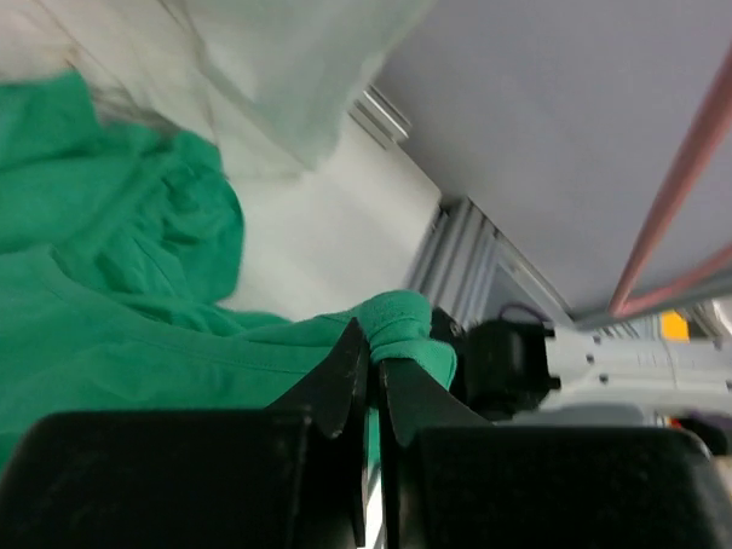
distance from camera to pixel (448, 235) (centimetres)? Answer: around 65.1 centimetres
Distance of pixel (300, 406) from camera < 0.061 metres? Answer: no
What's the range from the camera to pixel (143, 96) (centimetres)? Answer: around 37.4 centimetres
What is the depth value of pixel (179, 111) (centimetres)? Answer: around 39.7 centimetres
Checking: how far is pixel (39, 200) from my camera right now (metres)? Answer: around 0.291 metres
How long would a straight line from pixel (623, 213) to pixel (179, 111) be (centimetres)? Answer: around 55.3 centimetres
